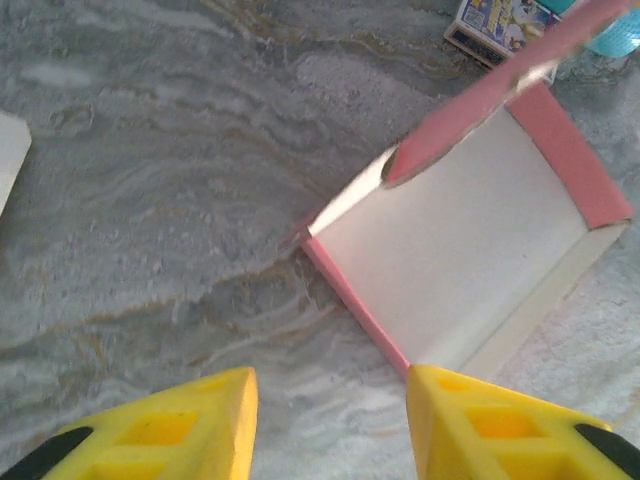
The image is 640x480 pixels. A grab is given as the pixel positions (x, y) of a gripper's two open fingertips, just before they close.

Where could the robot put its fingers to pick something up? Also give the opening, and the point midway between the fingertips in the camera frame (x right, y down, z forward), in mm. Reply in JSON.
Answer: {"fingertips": [[301, 288], [365, 280]], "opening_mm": 40, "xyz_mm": [6, 26, 235]}

